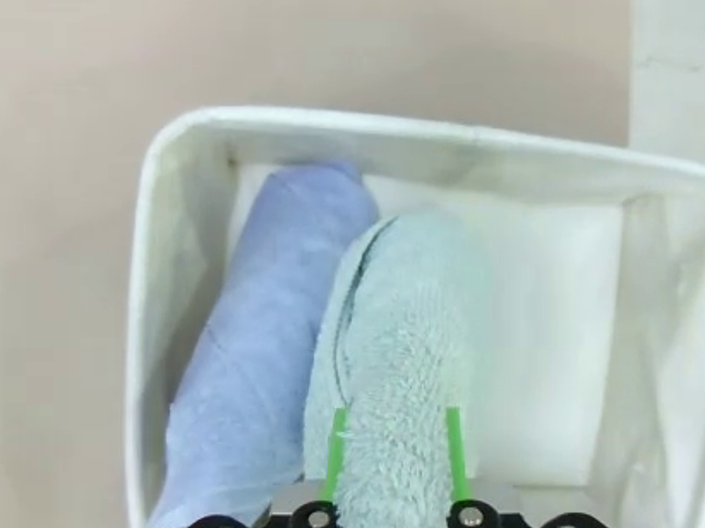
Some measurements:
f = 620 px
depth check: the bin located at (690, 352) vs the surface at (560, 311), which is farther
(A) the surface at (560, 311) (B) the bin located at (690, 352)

A

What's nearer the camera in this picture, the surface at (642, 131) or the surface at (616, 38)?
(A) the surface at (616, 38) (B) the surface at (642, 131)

A

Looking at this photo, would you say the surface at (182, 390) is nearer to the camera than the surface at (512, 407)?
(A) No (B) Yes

B

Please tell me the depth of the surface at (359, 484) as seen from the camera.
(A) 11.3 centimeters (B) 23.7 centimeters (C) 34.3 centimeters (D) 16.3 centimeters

A

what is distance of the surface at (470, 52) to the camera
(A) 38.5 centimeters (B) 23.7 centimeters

A

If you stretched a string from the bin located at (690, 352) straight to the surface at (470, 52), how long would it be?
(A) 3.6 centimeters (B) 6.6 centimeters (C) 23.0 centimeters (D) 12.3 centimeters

C

